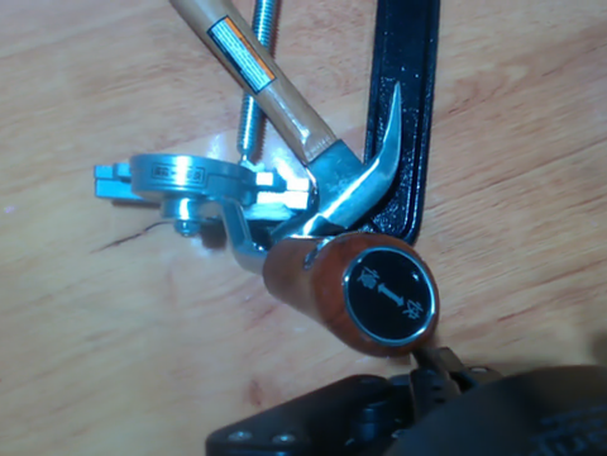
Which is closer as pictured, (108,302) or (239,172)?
(239,172)

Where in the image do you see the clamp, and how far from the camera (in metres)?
(410, 115), 0.409 metres

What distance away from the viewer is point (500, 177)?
41.4 cm

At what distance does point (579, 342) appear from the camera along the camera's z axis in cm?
40.3

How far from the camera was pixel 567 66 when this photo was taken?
416mm

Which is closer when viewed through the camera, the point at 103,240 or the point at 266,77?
the point at 266,77

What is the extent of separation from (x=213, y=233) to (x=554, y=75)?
0.913 ft

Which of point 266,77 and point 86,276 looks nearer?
point 266,77

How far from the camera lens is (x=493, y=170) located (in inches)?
16.33

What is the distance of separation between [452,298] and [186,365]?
199 mm

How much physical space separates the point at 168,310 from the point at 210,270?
42 mm

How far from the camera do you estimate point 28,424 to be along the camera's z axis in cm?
42.5

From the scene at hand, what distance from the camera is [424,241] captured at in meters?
0.415

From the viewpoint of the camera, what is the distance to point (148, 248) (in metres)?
0.429

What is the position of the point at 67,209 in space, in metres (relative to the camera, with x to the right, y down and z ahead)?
(-0.174, -0.014, 0.435)

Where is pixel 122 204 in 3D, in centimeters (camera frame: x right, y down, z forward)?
(-13.4, -1.7, 43.2)

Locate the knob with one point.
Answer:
(359, 294)

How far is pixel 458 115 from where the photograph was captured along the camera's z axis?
419 mm

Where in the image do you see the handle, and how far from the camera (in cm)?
(243, 57), 38.7 cm

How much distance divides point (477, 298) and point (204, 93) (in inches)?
9.94
